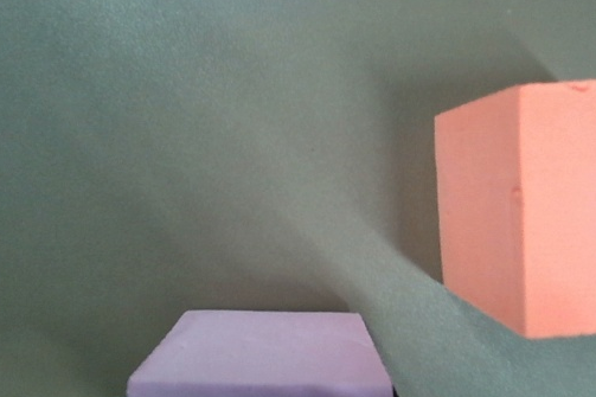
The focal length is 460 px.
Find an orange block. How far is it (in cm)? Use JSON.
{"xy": [556, 172], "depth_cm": 10.6}
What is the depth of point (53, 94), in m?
0.157
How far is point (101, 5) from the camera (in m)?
0.156
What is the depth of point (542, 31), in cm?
16.5
